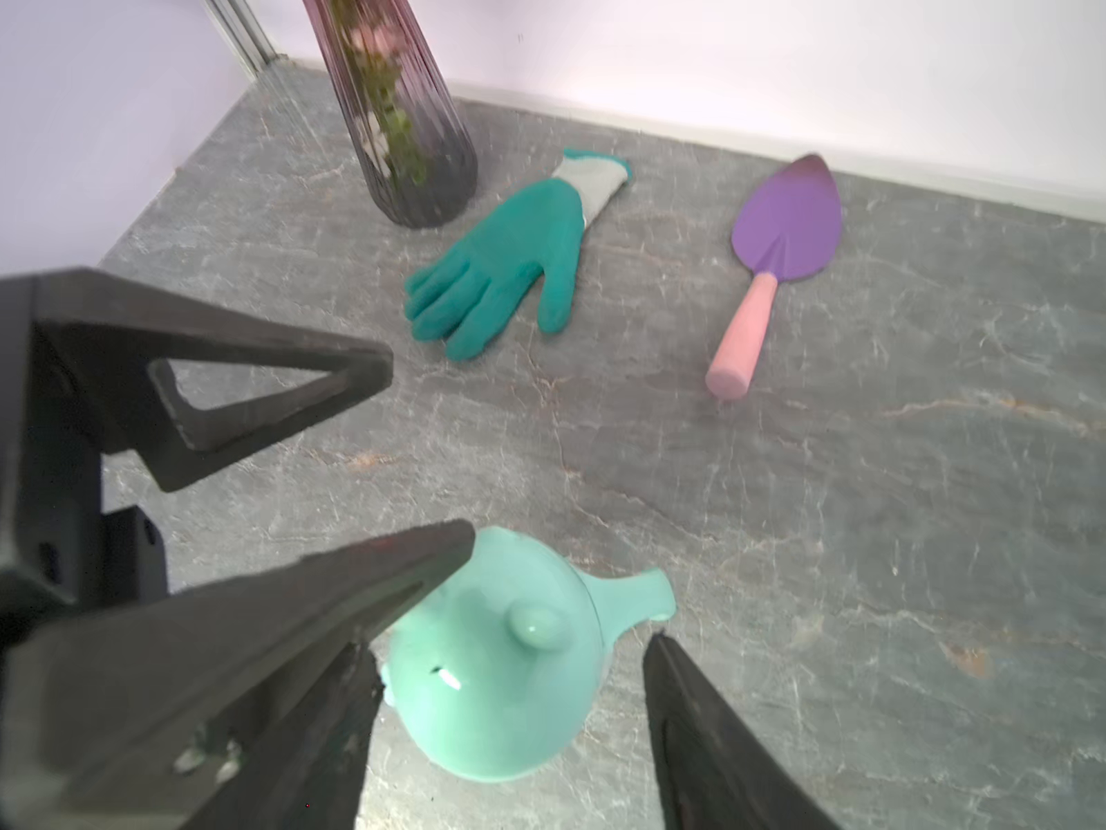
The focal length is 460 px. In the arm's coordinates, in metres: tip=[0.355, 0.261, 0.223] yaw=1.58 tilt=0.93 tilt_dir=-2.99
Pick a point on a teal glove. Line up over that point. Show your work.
Teal glove: pixel (464, 298)
Going straight down, the gripper lands at: (575, 655)
Offset right in the picture ≈ -0.073 m
Offset up in the picture ≈ 0.240 m
Picture right, in the arm's axes = (cos(yaw), sin(yaw)) = (cos(1.58), sin(1.58)) = (-0.009, 1.000)
Picture up, in the arm's axes = (-sin(yaw), cos(yaw)) = (-1.000, -0.009)
Move = offset right × picture right + offset up × picture up = -0.073 × (-0.009, 1.000) + 0.240 × (-1.000, -0.009) = (-0.239, -0.075) m
Target = tip + move = (0.355, 0.261) + (-0.239, -0.075) = (0.116, 0.186) m
Length of the move = √((-0.239)² + (-0.075)²) = 0.250 m
Lined up before moving (within 0.02 m)? 0.250 ≥ 0.02, so no
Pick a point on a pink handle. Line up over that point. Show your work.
Pink handle: pixel (740, 347)
Going straight down, the gripper lands at: (575, 655)
Offset right in the picture ≈ 0.118 m
Offset up in the picture ≈ 0.165 m
Picture right, in the arm's axes = (cos(yaw), sin(yaw)) = (cos(1.58), sin(1.58)) = (-0.009, 1.000)
Picture up, in the arm's axes = (-sin(yaw), cos(yaw)) = (-1.000, -0.009)
Move = offset right × picture right + offset up × picture up = 0.118 × (-0.009, 1.000) + 0.165 × (-1.000, -0.009) = (-0.166, 0.117) m
Target = tip + move = (0.355, 0.261) + (-0.166, 0.117) = (0.189, 0.378) m
Length of the move = √((-0.166)² + 0.117²) = 0.203 m
Lined up before moving (within 0.02 m)? 0.203 ≥ 0.02, so no
